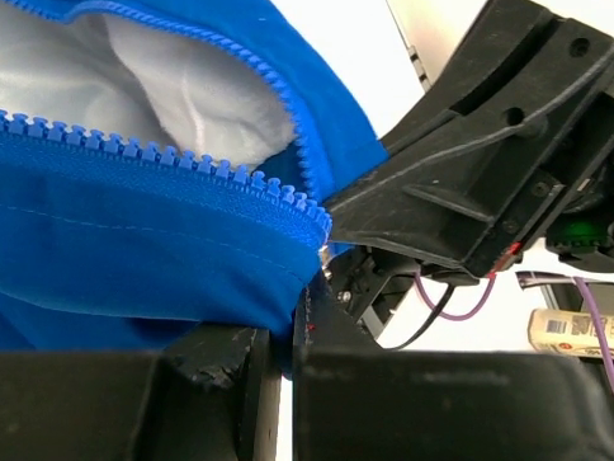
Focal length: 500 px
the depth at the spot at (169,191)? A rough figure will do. The spot at (169,191) sits about 10 cm away.
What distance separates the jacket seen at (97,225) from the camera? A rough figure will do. The jacket seen at (97,225) sits about 10 cm away.
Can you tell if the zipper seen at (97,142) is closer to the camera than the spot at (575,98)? yep
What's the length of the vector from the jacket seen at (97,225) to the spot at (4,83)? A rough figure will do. 20 cm or so.
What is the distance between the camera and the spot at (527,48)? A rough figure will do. Somewhere near 19 cm.
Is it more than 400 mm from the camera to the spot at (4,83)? nope
